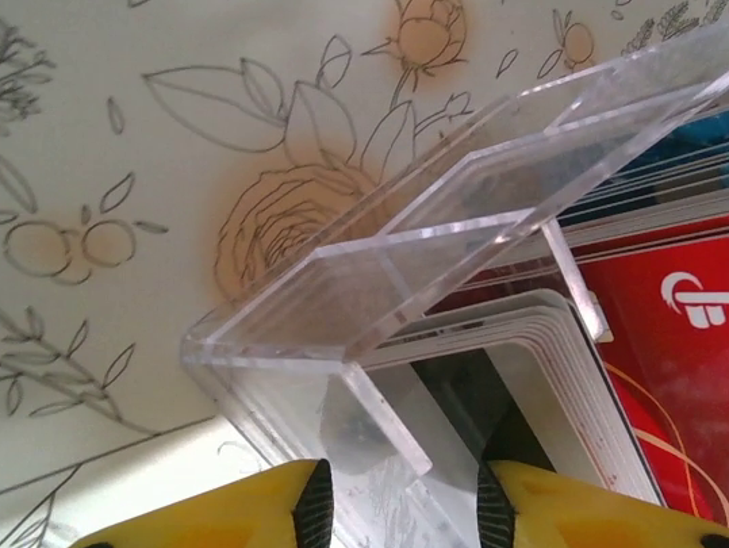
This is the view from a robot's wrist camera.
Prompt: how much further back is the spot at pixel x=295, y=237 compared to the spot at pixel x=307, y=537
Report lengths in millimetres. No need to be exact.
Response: 34 mm.

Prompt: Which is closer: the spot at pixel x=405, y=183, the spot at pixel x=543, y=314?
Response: The spot at pixel x=543, y=314.

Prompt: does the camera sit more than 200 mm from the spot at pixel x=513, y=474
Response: No.

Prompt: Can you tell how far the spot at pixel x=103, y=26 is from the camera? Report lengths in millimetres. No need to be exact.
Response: 91 mm.

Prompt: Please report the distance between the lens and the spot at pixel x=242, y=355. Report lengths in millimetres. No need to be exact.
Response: 94 mm.

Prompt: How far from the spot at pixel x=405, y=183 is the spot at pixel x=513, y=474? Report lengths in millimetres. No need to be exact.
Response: 64 mm.

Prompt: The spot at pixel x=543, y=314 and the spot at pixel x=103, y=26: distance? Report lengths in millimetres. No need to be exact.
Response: 85 mm.

